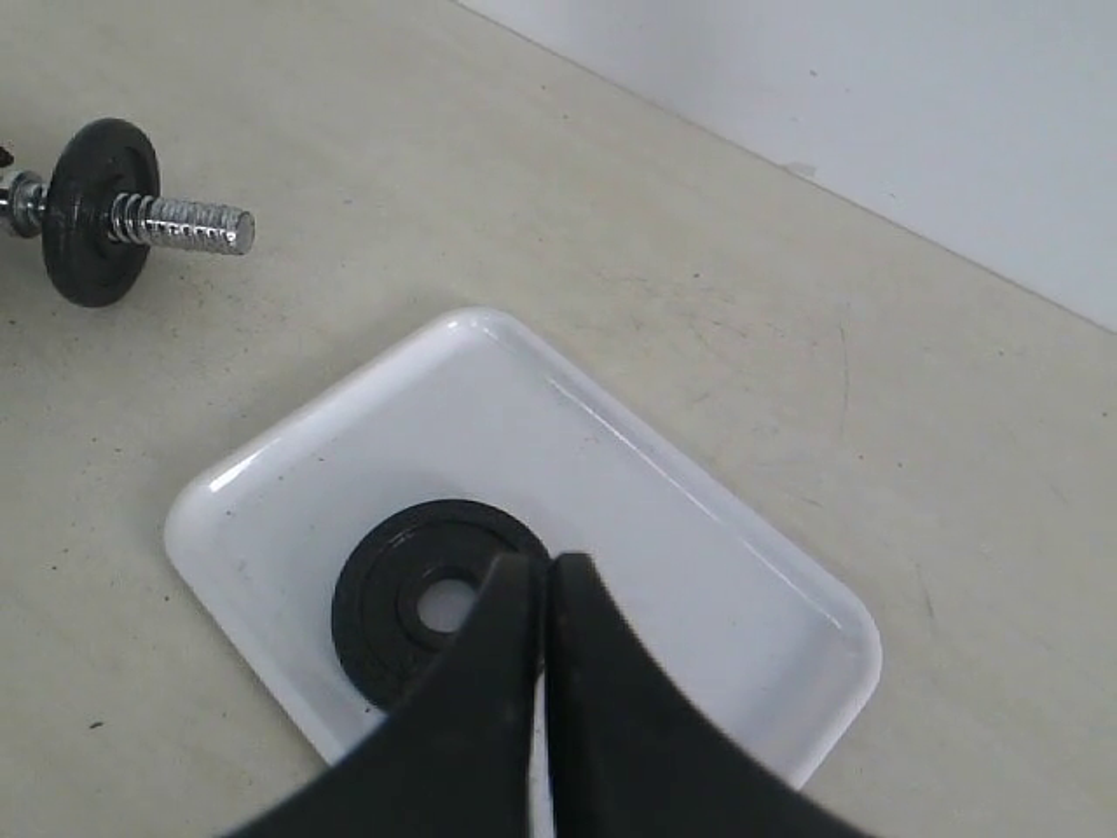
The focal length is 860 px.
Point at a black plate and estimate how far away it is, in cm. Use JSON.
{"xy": [393, 613], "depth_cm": 34.9}
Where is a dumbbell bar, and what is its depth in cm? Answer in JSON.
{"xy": [175, 220], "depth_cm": 41.8}
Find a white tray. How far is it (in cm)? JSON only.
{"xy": [698, 578], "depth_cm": 37.7}
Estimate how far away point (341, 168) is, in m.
0.539
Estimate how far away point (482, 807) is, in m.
0.062
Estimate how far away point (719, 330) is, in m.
0.471
